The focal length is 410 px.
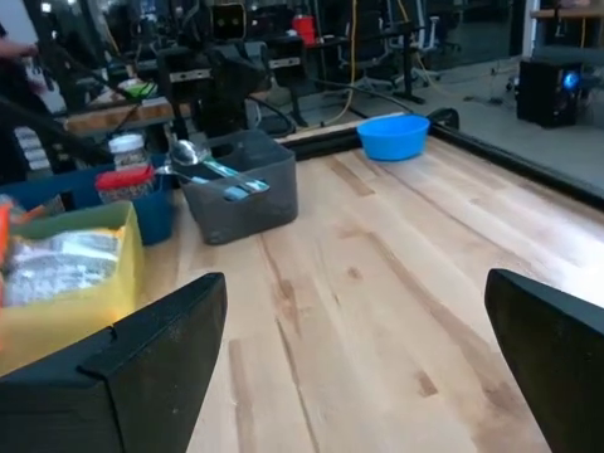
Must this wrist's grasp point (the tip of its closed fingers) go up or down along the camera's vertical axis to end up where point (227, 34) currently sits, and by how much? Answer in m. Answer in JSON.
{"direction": "up", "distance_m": 0.255}

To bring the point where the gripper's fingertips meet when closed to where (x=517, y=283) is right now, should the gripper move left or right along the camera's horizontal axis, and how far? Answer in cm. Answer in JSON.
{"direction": "right", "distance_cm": 3.7}

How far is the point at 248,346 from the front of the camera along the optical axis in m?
0.334

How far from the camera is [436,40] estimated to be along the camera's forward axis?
14.525ft

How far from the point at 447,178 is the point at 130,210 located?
0.408 m

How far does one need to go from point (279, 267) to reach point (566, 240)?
28.9 centimetres

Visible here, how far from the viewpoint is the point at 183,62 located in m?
0.490

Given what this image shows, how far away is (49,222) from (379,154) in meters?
0.463

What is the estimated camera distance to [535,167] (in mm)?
516

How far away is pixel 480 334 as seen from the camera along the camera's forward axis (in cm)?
30.3

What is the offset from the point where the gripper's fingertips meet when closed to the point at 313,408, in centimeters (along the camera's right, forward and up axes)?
(-0.9, 16.3, -10.2)

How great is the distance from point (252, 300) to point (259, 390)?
10.9cm

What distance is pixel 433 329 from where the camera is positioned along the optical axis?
1.039ft

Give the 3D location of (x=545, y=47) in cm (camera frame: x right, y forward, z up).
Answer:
(201.1, 322.9, 148.0)

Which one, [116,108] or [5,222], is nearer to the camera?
[5,222]

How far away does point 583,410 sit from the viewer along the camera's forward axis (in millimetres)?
76

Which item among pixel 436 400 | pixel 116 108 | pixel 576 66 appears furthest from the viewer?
pixel 576 66

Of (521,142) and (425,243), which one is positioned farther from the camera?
(521,142)

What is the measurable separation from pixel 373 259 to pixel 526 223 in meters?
0.175

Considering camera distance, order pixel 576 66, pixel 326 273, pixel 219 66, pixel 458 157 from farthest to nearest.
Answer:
pixel 576 66 > pixel 458 157 > pixel 219 66 > pixel 326 273

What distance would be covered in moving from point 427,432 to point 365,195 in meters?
0.355

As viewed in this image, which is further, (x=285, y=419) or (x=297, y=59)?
(x=297, y=59)

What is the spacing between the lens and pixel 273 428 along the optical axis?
0.263 meters

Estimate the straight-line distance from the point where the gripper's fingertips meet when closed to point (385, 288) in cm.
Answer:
27.3

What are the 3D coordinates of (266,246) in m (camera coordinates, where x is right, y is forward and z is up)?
(-0.040, 0.477, -0.022)

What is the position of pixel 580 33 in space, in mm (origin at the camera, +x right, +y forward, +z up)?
(2165, 3015, 1500)

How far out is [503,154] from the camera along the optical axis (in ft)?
1.883
